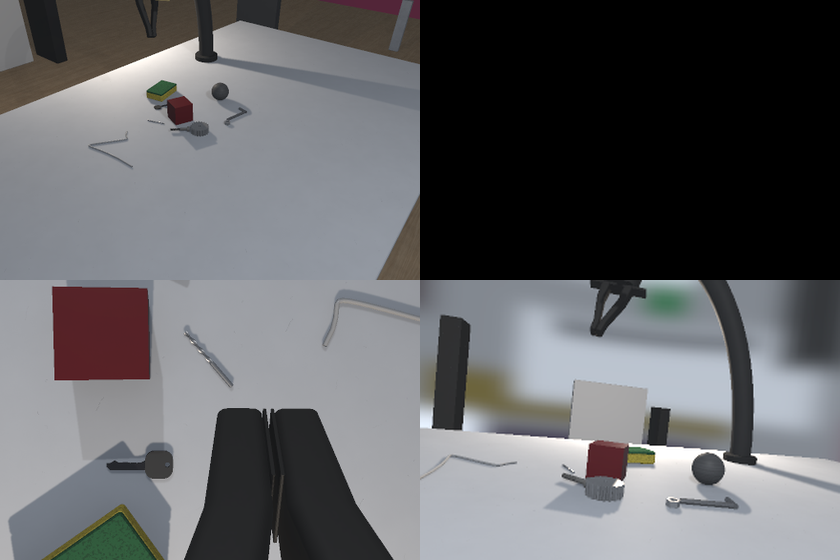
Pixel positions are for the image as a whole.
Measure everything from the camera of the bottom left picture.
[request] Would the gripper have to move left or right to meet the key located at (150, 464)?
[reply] The answer is left.
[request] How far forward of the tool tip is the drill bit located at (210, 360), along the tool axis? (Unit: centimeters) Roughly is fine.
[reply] Looks like 22 centimeters.
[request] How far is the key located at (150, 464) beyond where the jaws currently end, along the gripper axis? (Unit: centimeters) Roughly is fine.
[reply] That'd be 17 centimeters.
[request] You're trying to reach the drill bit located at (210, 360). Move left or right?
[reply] Left, I think.
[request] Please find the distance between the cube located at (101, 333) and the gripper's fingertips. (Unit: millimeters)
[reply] That's about 202 millimeters.
